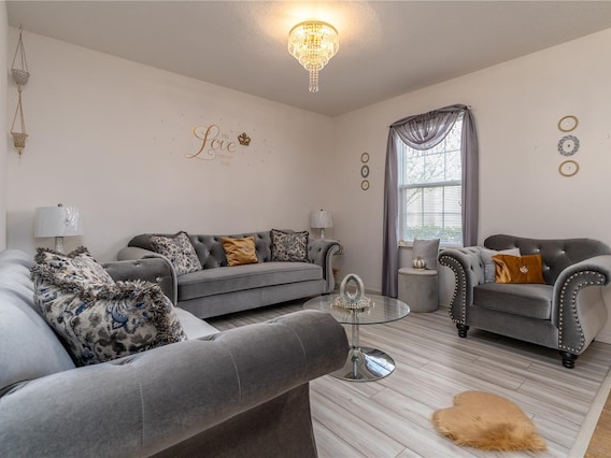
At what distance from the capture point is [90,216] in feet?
10.5

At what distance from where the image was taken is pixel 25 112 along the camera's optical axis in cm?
289

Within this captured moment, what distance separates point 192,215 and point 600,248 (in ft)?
13.1

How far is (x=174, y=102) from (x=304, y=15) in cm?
189

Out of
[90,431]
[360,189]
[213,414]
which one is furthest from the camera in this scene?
[360,189]

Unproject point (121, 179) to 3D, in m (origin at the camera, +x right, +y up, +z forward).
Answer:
(-1.87, 0.51, 3.38)

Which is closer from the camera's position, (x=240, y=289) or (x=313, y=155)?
(x=240, y=289)

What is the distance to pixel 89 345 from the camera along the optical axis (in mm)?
916

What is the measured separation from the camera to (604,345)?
2632 mm

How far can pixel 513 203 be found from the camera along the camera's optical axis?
3.24 meters

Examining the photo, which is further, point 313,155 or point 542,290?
point 313,155

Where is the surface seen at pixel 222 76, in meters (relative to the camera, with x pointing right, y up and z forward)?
(-0.94, 1.74, 3.74)

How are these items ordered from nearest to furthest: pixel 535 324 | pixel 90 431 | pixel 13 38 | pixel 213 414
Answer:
pixel 90 431 → pixel 213 414 → pixel 535 324 → pixel 13 38

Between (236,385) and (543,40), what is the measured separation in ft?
12.3

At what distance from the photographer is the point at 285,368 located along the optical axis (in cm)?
93

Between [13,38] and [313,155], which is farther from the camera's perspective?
[313,155]

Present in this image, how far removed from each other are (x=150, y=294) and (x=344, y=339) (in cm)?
63

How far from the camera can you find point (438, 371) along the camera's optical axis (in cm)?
219

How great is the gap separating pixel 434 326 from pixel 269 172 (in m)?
2.84

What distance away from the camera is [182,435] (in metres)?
0.75

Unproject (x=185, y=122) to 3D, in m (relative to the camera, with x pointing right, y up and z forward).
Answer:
(-1.37, 1.23, 3.77)

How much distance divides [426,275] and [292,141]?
2.67 metres

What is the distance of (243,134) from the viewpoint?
4.25 m
